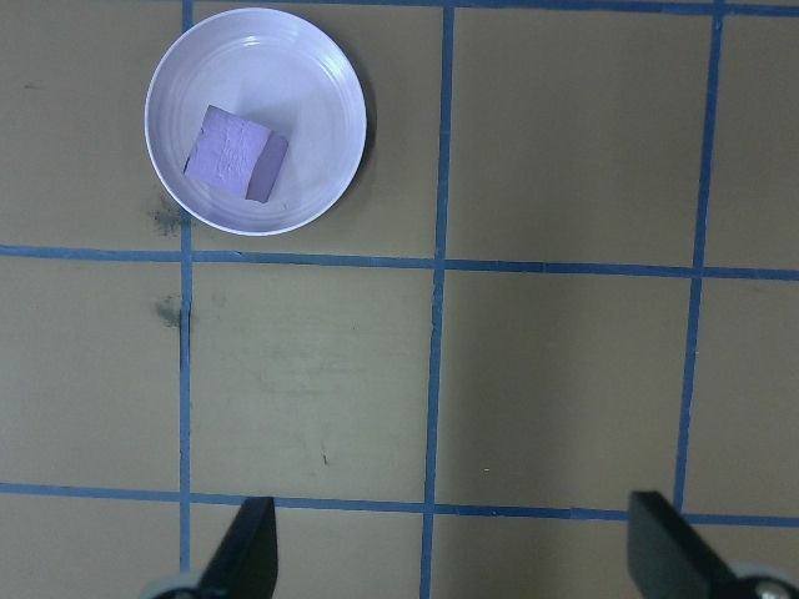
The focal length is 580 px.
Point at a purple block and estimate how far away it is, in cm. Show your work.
Location: (237, 155)
Edge pixels: (196, 140), (278, 172)
Size in pixels = √((278 − 196)² + (172 − 140)²) = 88 px
Real size ≈ 7.4 cm
Distance from the camera = focal length × real size ÷ size in pixels = 580 × 7.4 ÷ 88 = 48.8 cm
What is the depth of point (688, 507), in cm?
55.6
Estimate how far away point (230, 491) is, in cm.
56.6
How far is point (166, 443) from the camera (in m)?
0.56
